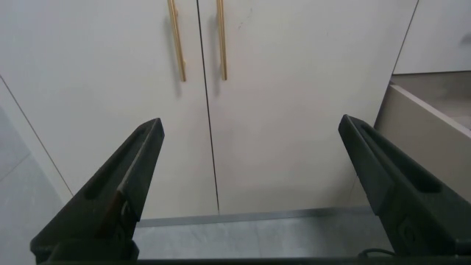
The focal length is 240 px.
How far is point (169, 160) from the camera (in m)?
0.61
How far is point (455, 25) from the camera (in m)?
0.47
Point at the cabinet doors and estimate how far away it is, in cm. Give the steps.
Position in the image: (294, 111)
Endpoints: (209, 106), (380, 106)
Span in the image = 380 - 209 = 171 px
Actual span ≈ 40.5 cm
Distance = focal length × actual span / span in the image = 240 × 40.5 / 171 = 56.8 cm
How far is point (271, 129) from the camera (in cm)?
57.9
